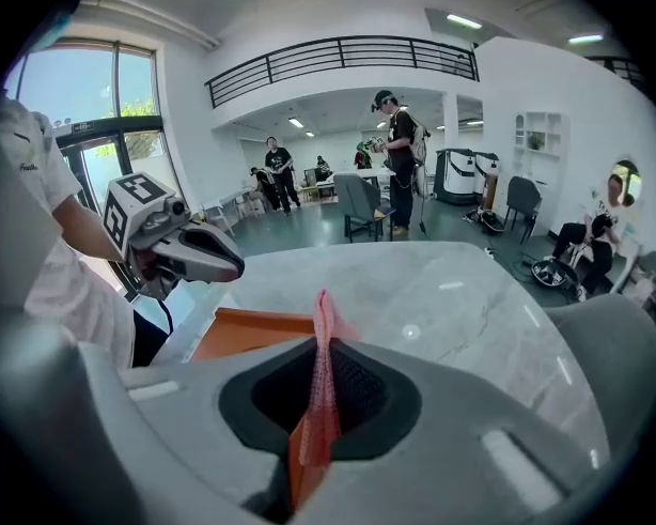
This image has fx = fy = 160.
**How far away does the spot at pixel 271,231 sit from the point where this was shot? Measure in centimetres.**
about 270.6 cm

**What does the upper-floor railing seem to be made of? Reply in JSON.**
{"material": "metal"}

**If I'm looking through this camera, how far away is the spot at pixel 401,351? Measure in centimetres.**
about 17.3 cm

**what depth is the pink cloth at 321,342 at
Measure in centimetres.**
about 10.1 cm

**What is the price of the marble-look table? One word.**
Unknown

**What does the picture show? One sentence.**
A gripper holds a piece of pink mesh-like material over a marble-look table in a bright, high-ceilinged room, with several people in the background and another gripper held by a person on the left.

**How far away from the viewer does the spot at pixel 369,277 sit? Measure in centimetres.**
about 29.2 cm

